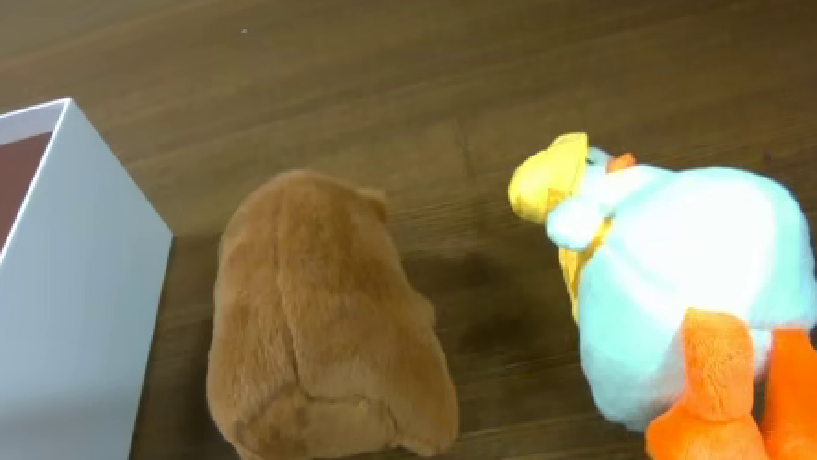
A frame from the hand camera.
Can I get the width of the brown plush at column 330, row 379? roughly 7 centimeters
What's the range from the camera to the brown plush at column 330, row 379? Its depth is about 18 centimeters.
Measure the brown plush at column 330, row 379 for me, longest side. About 10 centimeters, I think.
